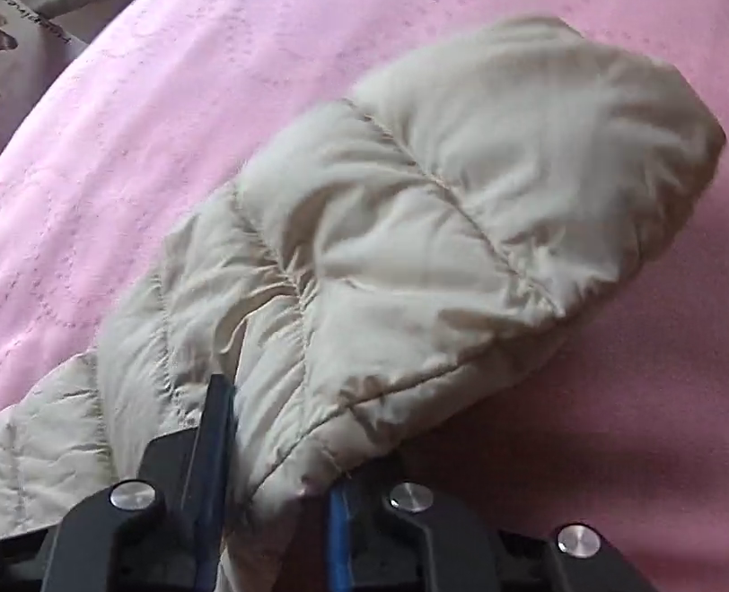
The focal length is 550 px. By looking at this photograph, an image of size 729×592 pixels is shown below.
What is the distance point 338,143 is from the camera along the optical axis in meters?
0.120

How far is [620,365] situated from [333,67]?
197 mm

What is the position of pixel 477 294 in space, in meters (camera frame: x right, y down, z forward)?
(0.019, 0.000, 0.091)

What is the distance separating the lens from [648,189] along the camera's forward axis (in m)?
0.089

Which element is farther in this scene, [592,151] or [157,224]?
[157,224]

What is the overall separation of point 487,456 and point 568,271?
0.080 metres

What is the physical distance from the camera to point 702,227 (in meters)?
0.157

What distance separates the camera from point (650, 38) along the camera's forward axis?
0.646ft

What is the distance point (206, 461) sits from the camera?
87mm

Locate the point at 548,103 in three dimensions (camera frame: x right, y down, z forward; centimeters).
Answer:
(3.8, -3.7, 10.1)

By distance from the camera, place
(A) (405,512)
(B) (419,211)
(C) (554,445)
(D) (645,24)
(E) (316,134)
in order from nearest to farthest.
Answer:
(A) (405,512), (B) (419,211), (E) (316,134), (C) (554,445), (D) (645,24)

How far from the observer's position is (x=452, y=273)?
95 mm

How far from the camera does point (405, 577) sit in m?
0.069

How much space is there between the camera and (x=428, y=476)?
0.156m

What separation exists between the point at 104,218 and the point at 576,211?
0.255 metres

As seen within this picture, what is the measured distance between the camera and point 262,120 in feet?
0.857

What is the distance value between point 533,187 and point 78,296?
23.6cm

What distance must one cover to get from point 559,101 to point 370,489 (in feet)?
0.261

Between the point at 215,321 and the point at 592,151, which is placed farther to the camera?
the point at 215,321

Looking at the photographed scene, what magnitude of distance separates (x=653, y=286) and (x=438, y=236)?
3.80 inches

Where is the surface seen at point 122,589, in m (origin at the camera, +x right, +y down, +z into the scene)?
(-0.030, 0.040, 0.062)

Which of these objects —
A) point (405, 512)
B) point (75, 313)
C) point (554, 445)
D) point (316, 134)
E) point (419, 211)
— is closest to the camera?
point (405, 512)

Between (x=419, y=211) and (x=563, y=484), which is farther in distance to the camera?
(x=563, y=484)
